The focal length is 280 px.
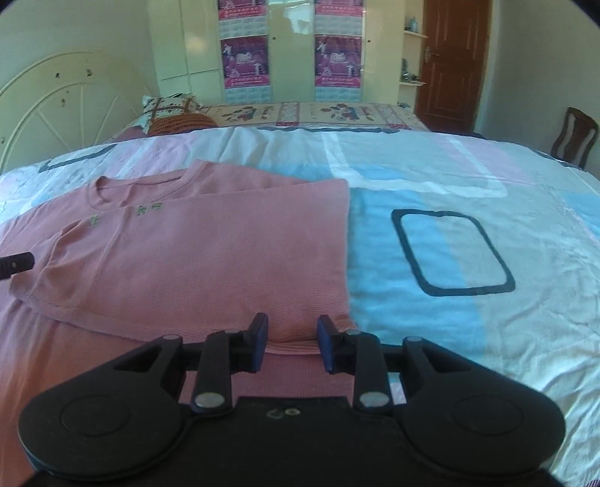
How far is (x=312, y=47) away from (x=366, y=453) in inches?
95.22

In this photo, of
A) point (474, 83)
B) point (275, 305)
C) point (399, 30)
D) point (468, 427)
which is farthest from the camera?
point (474, 83)

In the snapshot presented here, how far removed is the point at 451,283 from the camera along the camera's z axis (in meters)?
0.201

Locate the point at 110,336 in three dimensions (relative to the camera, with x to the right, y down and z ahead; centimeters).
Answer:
(-13.9, 6.0, 17.0)

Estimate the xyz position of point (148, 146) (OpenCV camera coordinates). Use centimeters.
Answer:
(-26.5, -19.7, 42.6)

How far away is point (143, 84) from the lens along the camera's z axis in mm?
1637

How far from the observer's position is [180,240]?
9.52 inches

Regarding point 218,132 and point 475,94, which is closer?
point 218,132

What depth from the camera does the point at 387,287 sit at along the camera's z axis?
20.3cm

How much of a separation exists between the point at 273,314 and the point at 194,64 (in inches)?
96.29

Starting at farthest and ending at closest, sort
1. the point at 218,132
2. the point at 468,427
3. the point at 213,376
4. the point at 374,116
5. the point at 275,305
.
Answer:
the point at 374,116 > the point at 218,132 > the point at 275,305 > the point at 213,376 > the point at 468,427

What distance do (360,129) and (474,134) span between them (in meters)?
3.219

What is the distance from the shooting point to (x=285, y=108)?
1556 mm

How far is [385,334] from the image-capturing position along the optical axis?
0.175 metres

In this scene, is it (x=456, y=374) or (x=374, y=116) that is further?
(x=374, y=116)

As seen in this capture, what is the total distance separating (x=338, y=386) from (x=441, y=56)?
3.193m

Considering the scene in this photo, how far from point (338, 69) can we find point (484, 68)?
72.02 inches

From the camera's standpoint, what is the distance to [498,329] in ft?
0.547

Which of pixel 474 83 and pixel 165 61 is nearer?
pixel 165 61

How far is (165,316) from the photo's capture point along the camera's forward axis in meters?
0.185

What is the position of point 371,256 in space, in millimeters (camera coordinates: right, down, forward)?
(63, 1, 226)

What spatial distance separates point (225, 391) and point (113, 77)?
2041 millimetres

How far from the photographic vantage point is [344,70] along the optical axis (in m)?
1.897
